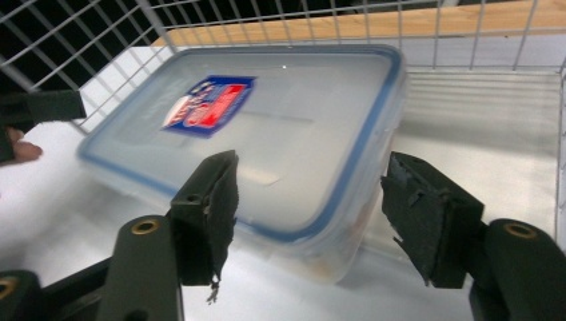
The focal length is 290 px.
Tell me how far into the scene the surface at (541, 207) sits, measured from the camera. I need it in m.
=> The surface at (541, 207) sits about 0.144 m away.
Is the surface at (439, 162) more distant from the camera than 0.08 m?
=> yep
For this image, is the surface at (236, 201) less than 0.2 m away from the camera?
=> yep
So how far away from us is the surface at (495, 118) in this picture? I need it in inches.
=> Around 7.3 in.
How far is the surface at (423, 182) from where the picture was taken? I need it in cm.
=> Approximately 7.7 cm.
